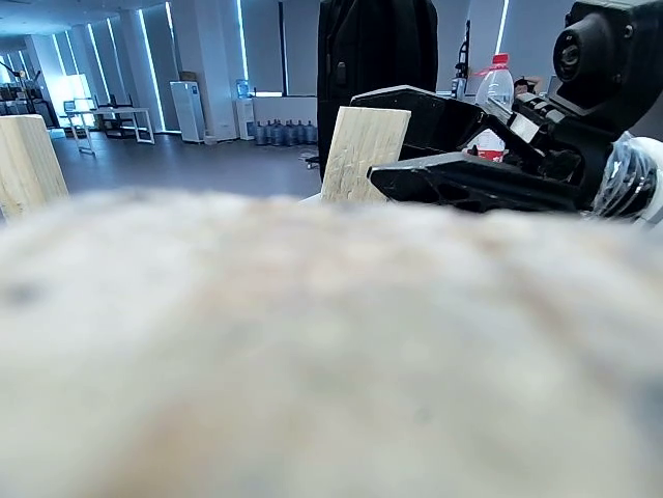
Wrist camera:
Let me check the distance from the spot at (328, 414) to the spot at (153, 429). (in m) Roughly is fine. Answer: 0.05
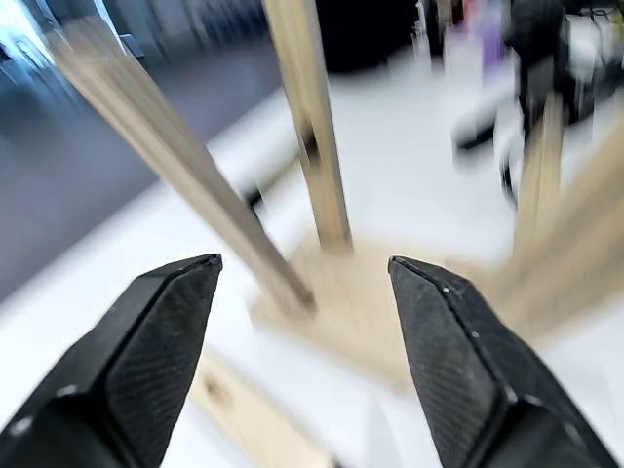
Let me check the distance from the spot at (444, 297) to the spot at (133, 312). (in m) Roughly is fine. Answer: 0.07
